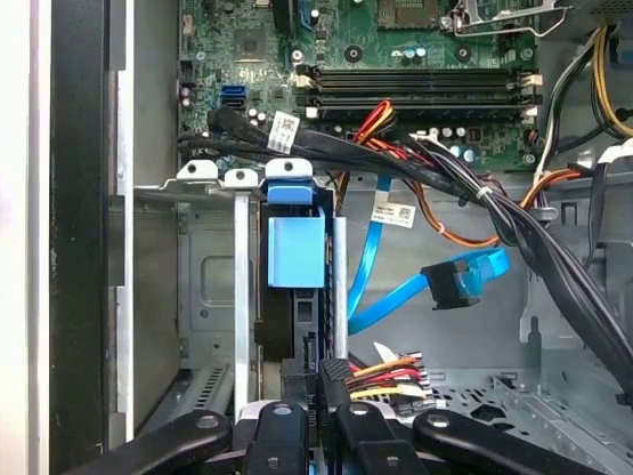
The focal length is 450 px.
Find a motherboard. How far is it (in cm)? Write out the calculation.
Position in the image: (313, 23)
Edges: (180, 49), (534, 49)
Apparent size = 534 - 180 = 354 px
Physical size ≈ 24.3 cm
Distance from the camera = focal length * physical size / apparent size = 450 * 24.3 / 354 = 30.9 cm
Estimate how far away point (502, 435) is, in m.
0.100
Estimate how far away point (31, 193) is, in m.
0.334
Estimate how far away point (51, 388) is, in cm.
15.2
